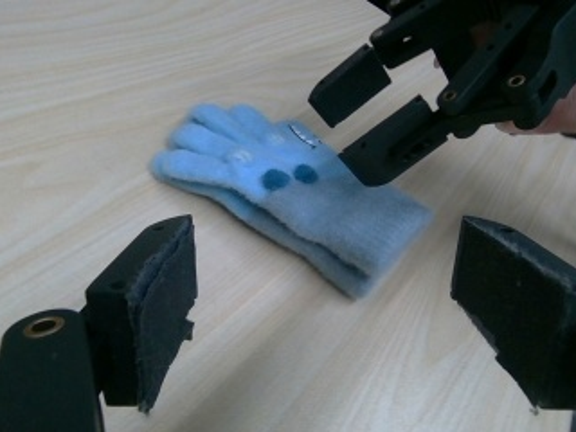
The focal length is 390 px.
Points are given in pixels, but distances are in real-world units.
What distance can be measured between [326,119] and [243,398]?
0.143 metres

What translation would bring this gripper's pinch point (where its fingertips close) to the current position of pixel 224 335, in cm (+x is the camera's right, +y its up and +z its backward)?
(-3.6, -4.0, -4.1)

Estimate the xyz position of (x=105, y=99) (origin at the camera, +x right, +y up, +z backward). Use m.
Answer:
(-0.101, 0.064, -0.216)

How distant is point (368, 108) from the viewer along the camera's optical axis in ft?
0.993

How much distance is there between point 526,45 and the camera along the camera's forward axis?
5.39 inches

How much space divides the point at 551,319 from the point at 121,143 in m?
0.195

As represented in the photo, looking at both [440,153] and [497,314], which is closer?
[497,314]

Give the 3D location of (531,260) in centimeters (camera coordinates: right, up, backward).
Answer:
(4.7, -0.8, -7.4)

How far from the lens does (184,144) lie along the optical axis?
0.205 metres

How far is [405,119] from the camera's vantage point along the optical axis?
15.0cm

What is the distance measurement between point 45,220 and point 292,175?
0.108 metres

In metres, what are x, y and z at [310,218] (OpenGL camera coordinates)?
(0.010, -0.001, -0.180)

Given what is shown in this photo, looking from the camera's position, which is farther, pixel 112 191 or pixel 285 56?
pixel 285 56

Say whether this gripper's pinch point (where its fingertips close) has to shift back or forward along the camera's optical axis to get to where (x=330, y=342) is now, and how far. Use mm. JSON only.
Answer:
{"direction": "forward", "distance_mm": 54}

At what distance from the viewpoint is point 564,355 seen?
0.068m

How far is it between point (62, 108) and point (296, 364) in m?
0.173

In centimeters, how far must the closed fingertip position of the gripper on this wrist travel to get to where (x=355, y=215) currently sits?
7.2

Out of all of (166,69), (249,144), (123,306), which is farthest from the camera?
(166,69)

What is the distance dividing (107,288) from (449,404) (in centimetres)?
15.7

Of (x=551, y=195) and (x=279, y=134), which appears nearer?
(x=279, y=134)

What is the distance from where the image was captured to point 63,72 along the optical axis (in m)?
0.219

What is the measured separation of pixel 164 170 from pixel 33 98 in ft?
0.266

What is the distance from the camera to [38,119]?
19.3 centimetres

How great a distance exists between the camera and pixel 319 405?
149mm

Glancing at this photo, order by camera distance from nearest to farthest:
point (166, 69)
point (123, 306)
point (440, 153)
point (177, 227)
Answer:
point (123, 306) → point (177, 227) → point (166, 69) → point (440, 153)

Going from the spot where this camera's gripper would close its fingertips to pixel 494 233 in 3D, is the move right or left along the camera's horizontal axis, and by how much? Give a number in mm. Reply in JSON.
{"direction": "right", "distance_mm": 35}

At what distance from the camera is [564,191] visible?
32.2 cm
